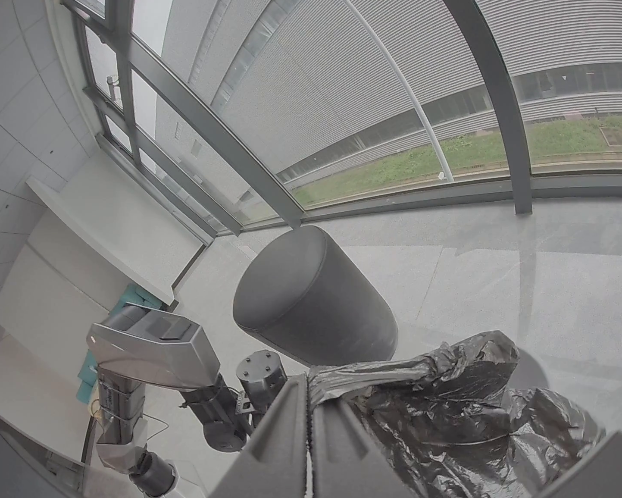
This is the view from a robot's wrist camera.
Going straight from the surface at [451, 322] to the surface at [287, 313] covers 48.8 centimetres.
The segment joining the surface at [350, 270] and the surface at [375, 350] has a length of 25.3 centimetres.
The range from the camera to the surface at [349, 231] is 124.2 centimetres.
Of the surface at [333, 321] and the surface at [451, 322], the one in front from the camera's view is the surface at [333, 321].
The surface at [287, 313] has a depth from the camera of 42.7 centimetres.
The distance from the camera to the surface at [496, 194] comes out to 66.8 centimetres.
